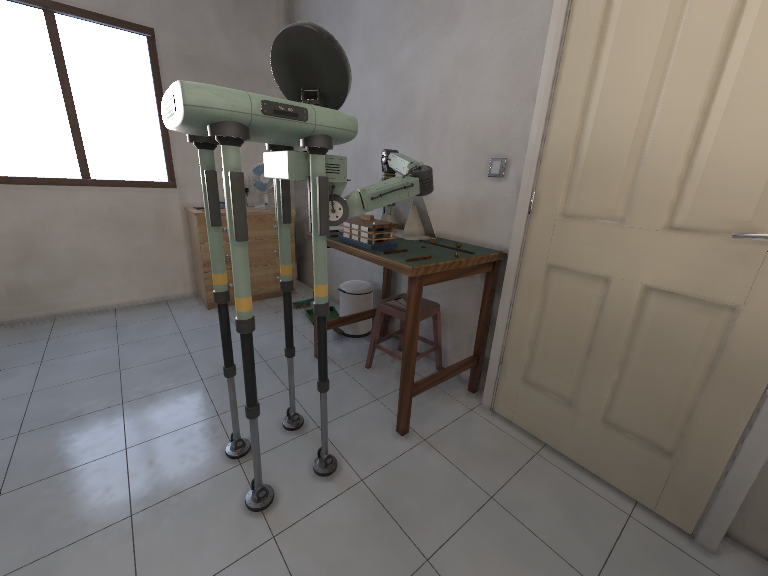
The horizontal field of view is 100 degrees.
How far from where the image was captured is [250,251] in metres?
2.752

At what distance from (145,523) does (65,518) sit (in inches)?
10.39

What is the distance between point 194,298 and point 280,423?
194.4 cm

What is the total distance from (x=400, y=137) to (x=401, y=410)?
1598 mm

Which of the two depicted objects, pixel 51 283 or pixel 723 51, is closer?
pixel 723 51

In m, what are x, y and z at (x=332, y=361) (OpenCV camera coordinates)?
(-0.327, 0.466, 2.045)

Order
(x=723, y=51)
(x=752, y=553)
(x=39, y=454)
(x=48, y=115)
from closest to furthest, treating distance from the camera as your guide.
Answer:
(x=723, y=51), (x=752, y=553), (x=39, y=454), (x=48, y=115)

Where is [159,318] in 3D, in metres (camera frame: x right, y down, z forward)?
(-1.736, 0.236, 2.494)

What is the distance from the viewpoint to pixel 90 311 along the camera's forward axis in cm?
253.7

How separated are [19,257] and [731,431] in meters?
3.830

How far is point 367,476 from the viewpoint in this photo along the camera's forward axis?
4.163ft

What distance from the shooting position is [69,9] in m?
2.049

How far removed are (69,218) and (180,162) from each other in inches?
33.72

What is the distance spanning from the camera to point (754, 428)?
3.086ft

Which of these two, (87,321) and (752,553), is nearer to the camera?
(752,553)

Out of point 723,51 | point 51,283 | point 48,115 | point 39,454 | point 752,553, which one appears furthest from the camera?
point 51,283

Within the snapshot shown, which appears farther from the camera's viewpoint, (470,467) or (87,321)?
(87,321)

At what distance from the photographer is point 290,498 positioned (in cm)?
116.5

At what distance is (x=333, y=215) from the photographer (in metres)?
1.116

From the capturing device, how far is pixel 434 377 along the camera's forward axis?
152.7 cm

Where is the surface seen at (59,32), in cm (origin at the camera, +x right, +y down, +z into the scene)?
(-209.7, -165.1, 208.4)

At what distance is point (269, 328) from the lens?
243.4cm

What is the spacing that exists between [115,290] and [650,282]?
3.415 meters
